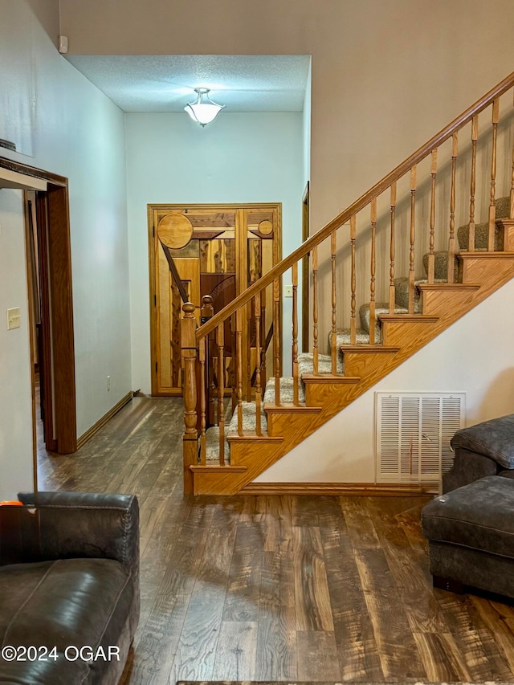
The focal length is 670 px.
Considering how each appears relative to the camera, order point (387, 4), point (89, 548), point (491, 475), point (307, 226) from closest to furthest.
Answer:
point (89, 548) → point (491, 475) → point (387, 4) → point (307, 226)

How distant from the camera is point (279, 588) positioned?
2.89 meters

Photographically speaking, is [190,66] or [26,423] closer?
[26,423]

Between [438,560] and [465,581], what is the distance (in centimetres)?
13

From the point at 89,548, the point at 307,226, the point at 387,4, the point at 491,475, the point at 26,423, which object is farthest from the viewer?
the point at 307,226

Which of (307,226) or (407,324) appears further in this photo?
(307,226)

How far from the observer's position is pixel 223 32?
4.71 m

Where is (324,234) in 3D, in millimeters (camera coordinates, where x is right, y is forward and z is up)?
(387, 3855, 625)

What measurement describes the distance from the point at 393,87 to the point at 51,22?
2.40 m

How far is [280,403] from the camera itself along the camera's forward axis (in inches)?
160

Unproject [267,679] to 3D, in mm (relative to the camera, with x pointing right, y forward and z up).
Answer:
(34, 2254, -1137)

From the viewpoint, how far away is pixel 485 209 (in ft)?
15.6

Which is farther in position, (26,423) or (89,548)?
(26,423)

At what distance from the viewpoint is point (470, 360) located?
396 centimetres

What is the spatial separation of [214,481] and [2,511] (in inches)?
72.3

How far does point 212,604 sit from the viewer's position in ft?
9.04

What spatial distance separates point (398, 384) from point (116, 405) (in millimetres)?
3205

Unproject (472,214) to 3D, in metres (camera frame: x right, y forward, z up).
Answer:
(1.23, 3.80, 0.73)

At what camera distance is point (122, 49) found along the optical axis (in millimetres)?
4746

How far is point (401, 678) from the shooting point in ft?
7.35

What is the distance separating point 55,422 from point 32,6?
9.30 ft

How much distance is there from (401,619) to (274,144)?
16.8 feet

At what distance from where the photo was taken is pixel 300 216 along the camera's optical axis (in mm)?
6746
